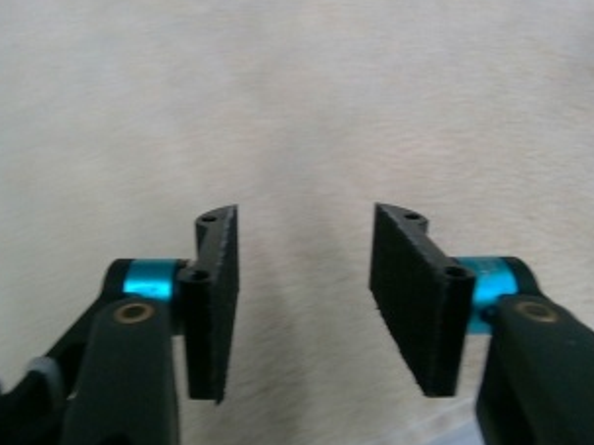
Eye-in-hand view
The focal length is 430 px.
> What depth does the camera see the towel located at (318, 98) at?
165 mm
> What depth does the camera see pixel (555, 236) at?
145 mm
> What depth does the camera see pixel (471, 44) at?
185 mm
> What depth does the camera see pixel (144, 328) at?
63 mm
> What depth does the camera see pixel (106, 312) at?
66 mm
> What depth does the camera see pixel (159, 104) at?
157 mm
